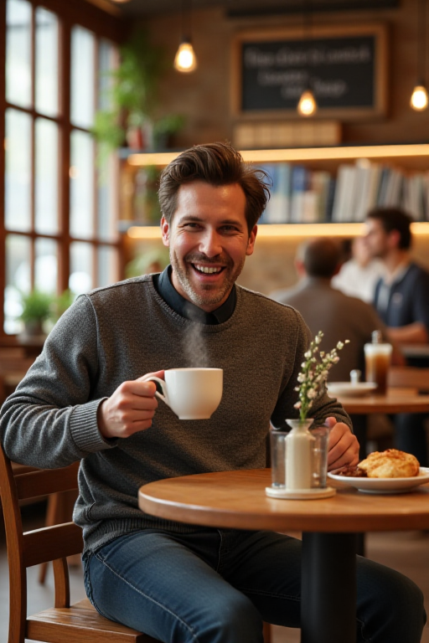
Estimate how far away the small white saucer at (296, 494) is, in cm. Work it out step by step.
Opposite edges: (266, 493), (335, 493)
Physical size ~ 10.8 cm
Size in the image = 335 - 266 = 69 px
Focal length ~ 920 px
Distance from the camera = focal length * physical size / size in the image = 920 * 10.8 / 69 = 144.0 cm
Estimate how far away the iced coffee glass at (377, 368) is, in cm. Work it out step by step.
Opposite edges: (378, 343), (377, 393)
Physical size ~ 18.9 cm
Size in the image = sqrt((378 - 377)**2 + (393 - 343)**2) = 50 px
Distance from the camera = focal length * physical size / size in the image = 920 * 18.9 / 50 = 347.8 cm
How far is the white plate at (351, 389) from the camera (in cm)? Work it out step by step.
Opposite edges: (327, 390), (376, 388)
Physical size ~ 18.2 cm
Size in the image = sqrt((376 - 327)**2 + (390 - 388)**2) = 49 px
Distance from the camera = focal length * physical size / size in the image = 920 * 18.2 / 49 = 341.7 cm
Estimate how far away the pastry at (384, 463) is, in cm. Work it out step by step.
Opposite edges: (357, 465), (419, 463)
Physical size ~ 10.3 cm
Size in the image = sqrt((419 - 357)**2 + (465 - 463)**2) = 62 px
Distance from the camera = focal length * physical size / size in the image = 920 * 10.3 / 62 = 152.8 cm
